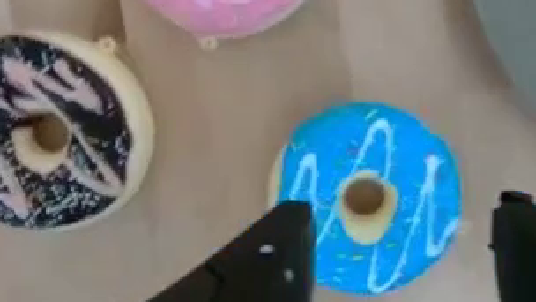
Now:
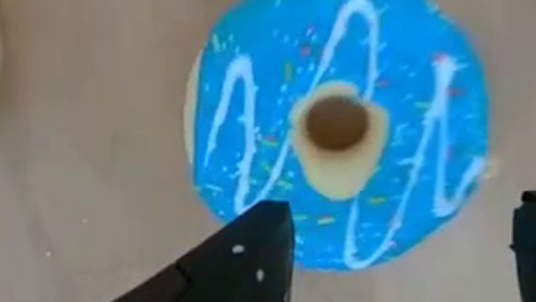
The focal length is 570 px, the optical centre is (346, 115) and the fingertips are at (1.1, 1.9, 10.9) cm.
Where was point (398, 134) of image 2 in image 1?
[403, 202]
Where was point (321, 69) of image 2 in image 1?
[357, 162]
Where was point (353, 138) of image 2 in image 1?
[375, 206]
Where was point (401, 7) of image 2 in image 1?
[405, 125]
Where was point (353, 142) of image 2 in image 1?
[375, 209]
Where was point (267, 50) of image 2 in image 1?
[325, 150]
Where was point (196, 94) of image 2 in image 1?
[279, 177]
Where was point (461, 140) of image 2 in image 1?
[443, 206]
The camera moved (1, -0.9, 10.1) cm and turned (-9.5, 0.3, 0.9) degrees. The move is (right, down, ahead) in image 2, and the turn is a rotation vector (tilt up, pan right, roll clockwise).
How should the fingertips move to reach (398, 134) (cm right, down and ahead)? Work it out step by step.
Same point in image 1: (403, 202)
Lens distortion: small
Corrected for the turn = (403, 202) rotated by (9.5, -0.3, -0.9) degrees = (400, 106)
Shift in y = 106 − 134 = -28 px
Pixels from centre = 106 − 115 = -9 px
Depth = (focal length × move down − pixels from centre × move ahead) / shift = (570 × (-0.9) − (-9) × 10.1) / (-28) = (-513 − (-90.9)) / (-28) = -422.1 / (-28) = 15.1 cm
Right of the camera = (x − centre x) × depth / focal length = (398 − 346) × 15.1 / 570 = 1.4 cm
Down from the camera = (y − centre y) × depth / focal length = (134 − 115) × 15.1 / 570 = 0.5 cm
Offset = (right, down, depth) − fingertips = (1.4, 0.5, 15.1) − (1.1, 1.9, 10.9) = (0.3, -1.4, 4.2) cm
Is that point where the fingertips would close? no
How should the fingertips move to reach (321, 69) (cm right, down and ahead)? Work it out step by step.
Same point in image 1: (357, 162)
Lens distortion: small
Corrected for the turn = (357, 162) rotated by (9.5, -0.3, -0.9) degrees = (354, 67)
Shift in x = 354 − 321 = 33 px
Pixels from centre = 354 − 346 = 8 px
Depth = (focal length × move right − pixels from centre × move ahead) / shift = (570 × 1 − 8 × 10.1) / 33 = (570 − 80.8) / 33 = 489.2 / 33 = 14.8 cm
Right of the camera = (x − centre x) × depth / focal length = (321 − 346) × 14.8 / 570 = -0.6 cm
Down from the camera = (y − centre y) × depth / focal length = (69 − 115) × 14.8 / 570 = -1.2 cm
Offset = (right, down, depth) − fingertips = (-0.6, -1.2, 14.8) − (1.1, 1.9, 10.9) = (-1.7, -3.1, 3.9) cm
Is that point where the fingertips would close? no
